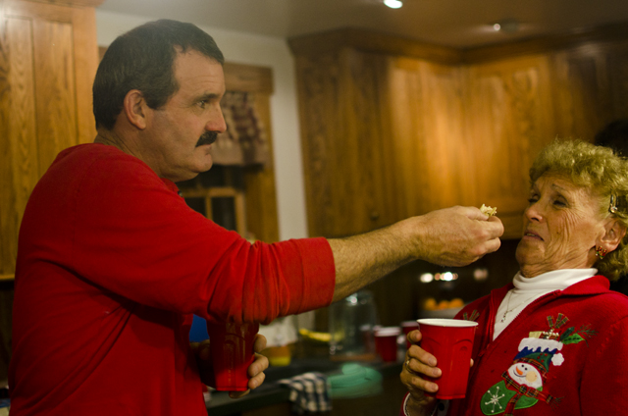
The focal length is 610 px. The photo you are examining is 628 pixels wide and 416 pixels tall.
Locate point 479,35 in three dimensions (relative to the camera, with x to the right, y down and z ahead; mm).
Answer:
(1115, -1162, 4090)

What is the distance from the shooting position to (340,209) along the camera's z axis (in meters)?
3.77

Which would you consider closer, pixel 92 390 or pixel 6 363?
pixel 92 390

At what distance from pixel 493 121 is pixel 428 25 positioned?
0.96m

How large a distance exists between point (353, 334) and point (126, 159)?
2.76 metres

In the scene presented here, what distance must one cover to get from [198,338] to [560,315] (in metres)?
1.58

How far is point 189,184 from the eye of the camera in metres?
3.55

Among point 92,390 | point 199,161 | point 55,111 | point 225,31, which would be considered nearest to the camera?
point 92,390

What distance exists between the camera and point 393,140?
391 cm

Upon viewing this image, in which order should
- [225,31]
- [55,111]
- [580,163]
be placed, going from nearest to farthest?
[580,163], [55,111], [225,31]

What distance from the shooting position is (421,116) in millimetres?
4148

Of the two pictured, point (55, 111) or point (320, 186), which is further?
point (320, 186)

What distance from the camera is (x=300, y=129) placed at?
3877 millimetres

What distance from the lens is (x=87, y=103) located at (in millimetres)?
2334

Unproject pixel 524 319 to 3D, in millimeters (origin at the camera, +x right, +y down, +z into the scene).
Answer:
(481, 255, 1387)

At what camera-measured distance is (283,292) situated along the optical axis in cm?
91

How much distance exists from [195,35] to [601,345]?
0.99 m

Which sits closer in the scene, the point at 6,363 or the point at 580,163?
the point at 580,163

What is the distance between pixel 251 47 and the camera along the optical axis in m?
3.66

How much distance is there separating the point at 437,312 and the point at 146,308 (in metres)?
3.20

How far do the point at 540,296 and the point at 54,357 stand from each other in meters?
1.04

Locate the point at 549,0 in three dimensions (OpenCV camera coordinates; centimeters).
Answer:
(134, -118, 345)

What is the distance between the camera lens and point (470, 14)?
3.61m
